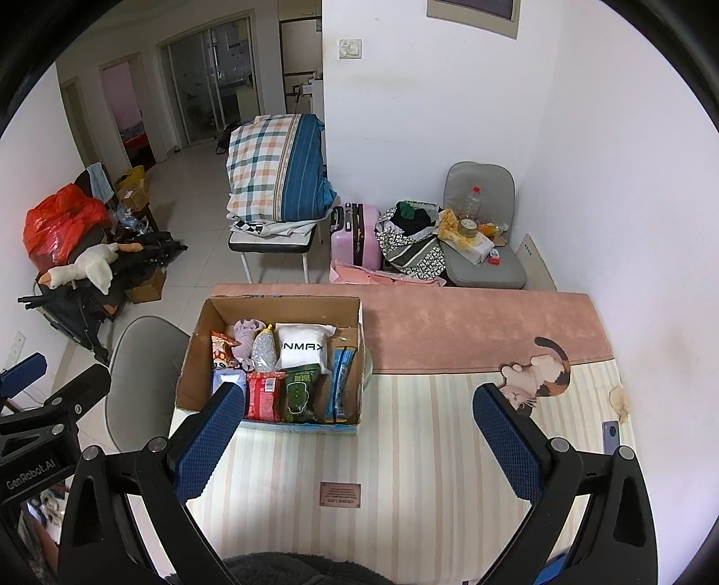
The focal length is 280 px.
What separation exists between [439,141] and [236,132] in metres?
0.99

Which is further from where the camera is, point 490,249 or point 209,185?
point 209,185

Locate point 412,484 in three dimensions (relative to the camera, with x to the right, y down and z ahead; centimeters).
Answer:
(10.0, 33.1, 41.8)

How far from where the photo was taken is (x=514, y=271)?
110.2 centimetres

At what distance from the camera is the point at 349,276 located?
118.7 cm

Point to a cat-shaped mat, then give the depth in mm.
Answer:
(539, 372), 538 mm

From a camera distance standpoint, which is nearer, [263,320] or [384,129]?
[263,320]

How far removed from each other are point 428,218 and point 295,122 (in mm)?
796

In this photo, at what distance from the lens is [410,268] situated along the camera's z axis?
1.18 meters

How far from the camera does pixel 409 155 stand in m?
1.11

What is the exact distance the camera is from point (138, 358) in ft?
1.54

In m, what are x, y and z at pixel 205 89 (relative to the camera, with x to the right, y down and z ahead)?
(-2.155, -3.017, 2.656)

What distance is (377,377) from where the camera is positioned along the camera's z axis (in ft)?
1.81

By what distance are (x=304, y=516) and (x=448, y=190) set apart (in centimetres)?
129.9

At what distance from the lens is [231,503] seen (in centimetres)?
38.0

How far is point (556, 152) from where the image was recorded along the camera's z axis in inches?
30.08

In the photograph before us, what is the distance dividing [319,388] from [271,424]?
146 millimetres
